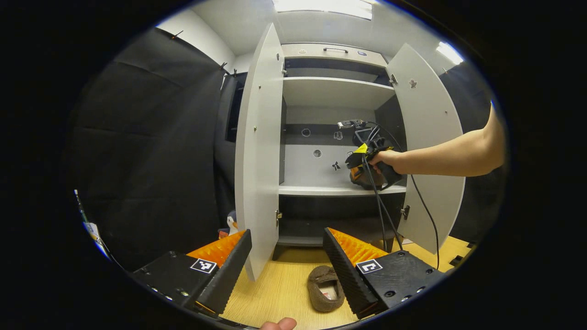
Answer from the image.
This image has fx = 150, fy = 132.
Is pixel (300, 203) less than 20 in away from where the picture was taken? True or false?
false
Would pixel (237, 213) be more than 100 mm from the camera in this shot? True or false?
true
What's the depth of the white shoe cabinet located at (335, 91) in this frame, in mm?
~557 mm
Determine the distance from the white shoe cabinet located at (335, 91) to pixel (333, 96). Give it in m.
~0.048 m
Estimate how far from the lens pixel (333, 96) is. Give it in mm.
~605 mm
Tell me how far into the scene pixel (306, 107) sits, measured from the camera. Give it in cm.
~71.3 cm
